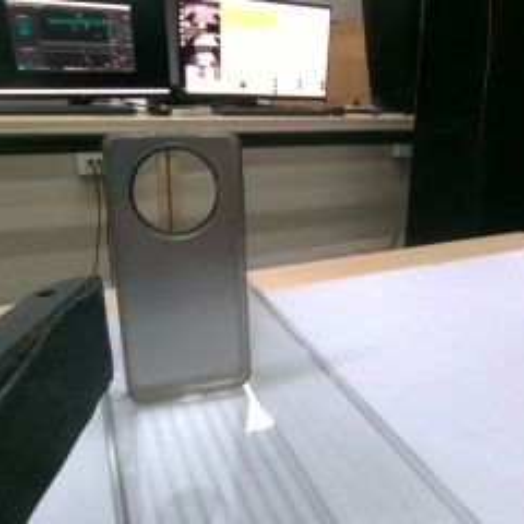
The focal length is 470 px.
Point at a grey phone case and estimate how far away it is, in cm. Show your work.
Position in the image: (182, 278)
Edges: (171, 135), (186, 394)
Size in the image = sqrt((186 - 171)^2 + (394 - 135)^2) = 259 px
True size: about 16.4 cm
Distance from the camera = focal length * true size / size in the image = 470 * 16.4 / 259 = 29.8 cm
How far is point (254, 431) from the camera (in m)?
0.276
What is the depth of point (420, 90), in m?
1.409
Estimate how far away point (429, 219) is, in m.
1.582
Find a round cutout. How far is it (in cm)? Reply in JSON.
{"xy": [175, 191], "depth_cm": 151.6}
